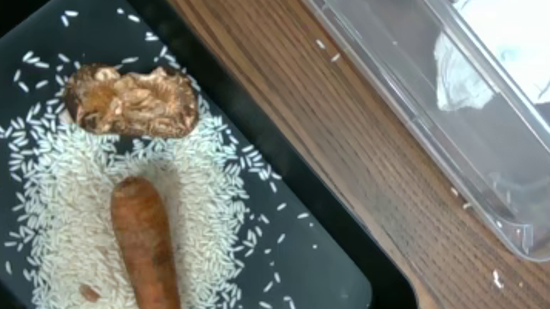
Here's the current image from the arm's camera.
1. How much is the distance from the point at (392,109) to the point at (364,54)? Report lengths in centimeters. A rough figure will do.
I'd say 4 centimeters.
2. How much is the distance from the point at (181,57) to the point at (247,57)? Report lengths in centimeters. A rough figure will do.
I'd say 4 centimeters.
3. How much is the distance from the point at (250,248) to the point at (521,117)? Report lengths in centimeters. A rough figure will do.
I'd say 15 centimeters.
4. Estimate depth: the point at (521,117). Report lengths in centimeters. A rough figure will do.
20 centimeters from the camera.
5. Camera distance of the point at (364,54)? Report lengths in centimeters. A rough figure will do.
It's about 30 centimeters away.
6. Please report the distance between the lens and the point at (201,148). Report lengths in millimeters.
278 millimeters.
